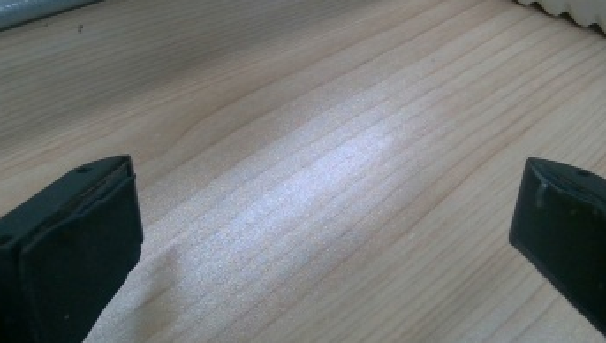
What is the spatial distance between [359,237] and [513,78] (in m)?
0.112

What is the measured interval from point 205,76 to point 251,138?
3.4 centimetres

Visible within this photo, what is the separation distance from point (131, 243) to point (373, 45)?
5.30 inches

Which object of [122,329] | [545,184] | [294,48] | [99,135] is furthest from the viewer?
[294,48]

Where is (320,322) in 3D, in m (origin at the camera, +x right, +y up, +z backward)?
(0.005, -0.045, -0.114)

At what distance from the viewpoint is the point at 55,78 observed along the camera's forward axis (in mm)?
142

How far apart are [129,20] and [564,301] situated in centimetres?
19.6

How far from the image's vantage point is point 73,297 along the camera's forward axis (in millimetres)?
66

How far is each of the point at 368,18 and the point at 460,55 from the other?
0.046 meters

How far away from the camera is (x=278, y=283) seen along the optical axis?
0.388ft

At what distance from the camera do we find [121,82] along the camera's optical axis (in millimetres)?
145

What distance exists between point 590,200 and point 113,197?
3.60 inches

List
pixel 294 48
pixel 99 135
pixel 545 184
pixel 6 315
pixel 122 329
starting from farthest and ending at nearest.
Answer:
pixel 294 48, pixel 99 135, pixel 122 329, pixel 545 184, pixel 6 315

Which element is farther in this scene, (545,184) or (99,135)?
(99,135)

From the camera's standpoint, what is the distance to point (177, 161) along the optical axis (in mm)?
133

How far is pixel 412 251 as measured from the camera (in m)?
0.129

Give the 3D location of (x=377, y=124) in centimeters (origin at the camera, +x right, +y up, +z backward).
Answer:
(2.9, 1.9, -15.2)

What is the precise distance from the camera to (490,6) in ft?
0.654

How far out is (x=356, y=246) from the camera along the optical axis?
0.127 m

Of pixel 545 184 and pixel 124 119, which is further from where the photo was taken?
pixel 124 119

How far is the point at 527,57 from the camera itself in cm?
18.5

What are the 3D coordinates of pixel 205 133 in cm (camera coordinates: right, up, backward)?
(-3.5, 1.4, -14.0)

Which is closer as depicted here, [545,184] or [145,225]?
[545,184]
